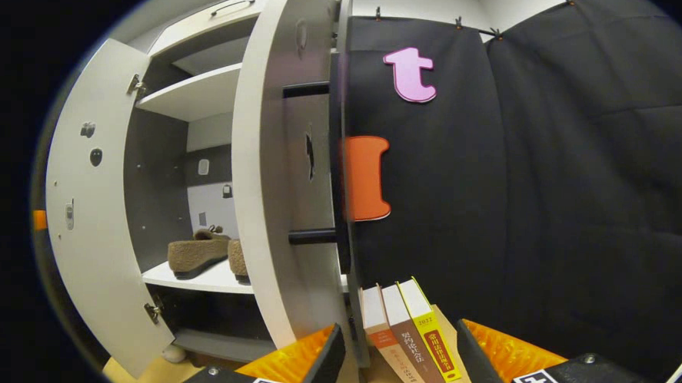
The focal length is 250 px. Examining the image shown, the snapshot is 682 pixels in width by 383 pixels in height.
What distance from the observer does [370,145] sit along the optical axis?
0.831m

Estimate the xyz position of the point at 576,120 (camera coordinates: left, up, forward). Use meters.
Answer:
(-0.806, 0.329, 0.536)

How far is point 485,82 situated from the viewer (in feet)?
2.824

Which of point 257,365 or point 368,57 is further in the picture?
point 368,57

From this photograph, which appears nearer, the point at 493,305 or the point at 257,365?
the point at 257,365

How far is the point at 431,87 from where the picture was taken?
2.853 ft

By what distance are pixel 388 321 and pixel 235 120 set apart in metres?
0.427

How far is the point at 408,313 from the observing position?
383 millimetres

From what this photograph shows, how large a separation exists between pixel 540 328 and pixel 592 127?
92.1 centimetres

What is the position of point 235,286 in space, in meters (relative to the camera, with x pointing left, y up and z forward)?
(0.216, -0.200, 0.416)

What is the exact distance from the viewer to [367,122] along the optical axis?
0.873 meters

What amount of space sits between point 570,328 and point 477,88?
1.214 metres

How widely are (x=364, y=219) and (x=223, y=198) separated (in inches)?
18.72

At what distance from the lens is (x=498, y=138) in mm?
839

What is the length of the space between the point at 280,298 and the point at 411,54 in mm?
1119

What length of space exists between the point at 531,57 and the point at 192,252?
143.4 cm

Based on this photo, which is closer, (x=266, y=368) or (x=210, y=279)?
(x=266, y=368)

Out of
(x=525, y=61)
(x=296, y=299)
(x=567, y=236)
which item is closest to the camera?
(x=296, y=299)

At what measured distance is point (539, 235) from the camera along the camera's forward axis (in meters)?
0.680

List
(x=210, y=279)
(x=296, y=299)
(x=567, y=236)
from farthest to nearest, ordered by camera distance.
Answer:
(x=567, y=236)
(x=210, y=279)
(x=296, y=299)

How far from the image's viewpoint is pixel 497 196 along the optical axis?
822mm

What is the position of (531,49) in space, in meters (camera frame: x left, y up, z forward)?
(-0.787, 0.778, 0.673)

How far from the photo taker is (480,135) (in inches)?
33.27
